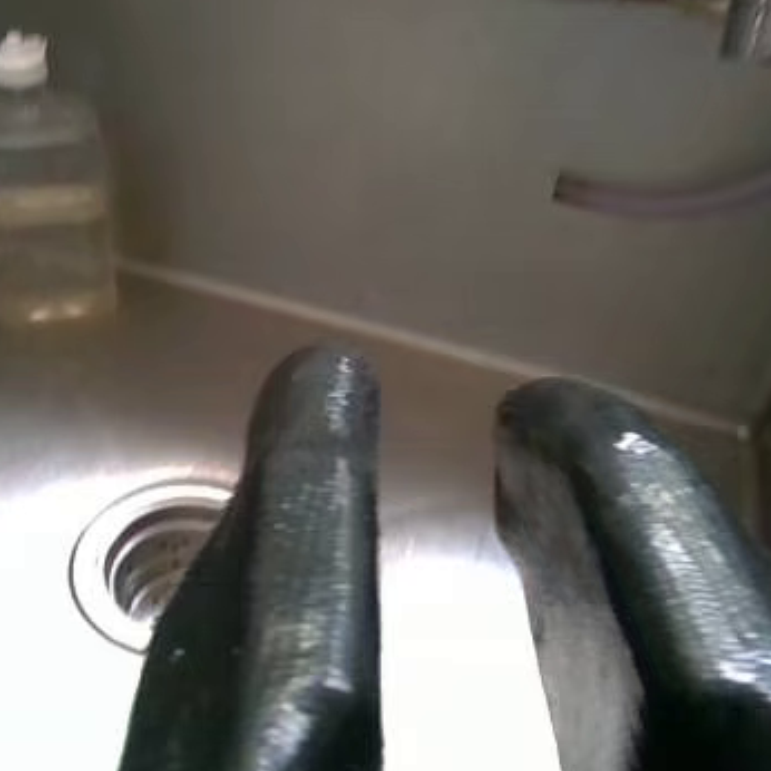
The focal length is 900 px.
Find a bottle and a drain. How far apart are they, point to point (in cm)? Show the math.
Bottle: at (34, 157), depth ≈ 47.4 cm
Drain: at (134, 555), depth ≈ 42.8 cm
Offset across the image ≈ 21.1 cm
Depth offset = 47.4 - 42.8 = 4.6 cm
Total distance = √(offset across the image² + depth offset²) = √(21.1² + 4.6²) = 21.6 cm
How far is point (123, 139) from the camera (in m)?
0.525
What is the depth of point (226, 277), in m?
0.561
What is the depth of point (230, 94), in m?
0.486
